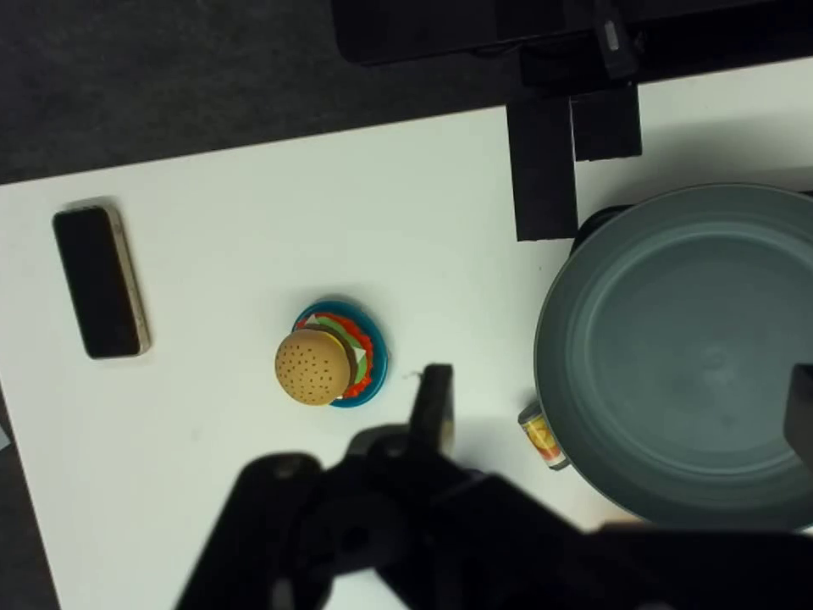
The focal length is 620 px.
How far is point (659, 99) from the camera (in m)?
0.46
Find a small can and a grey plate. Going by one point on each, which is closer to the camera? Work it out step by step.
Small can: at (532, 418), depth ~ 50.4 cm
Grey plate: at (731, 285), depth ~ 44.7 cm
Depths: 44.7 < 50.4
Answer: grey plate
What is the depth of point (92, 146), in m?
1.51
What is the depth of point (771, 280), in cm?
43.8
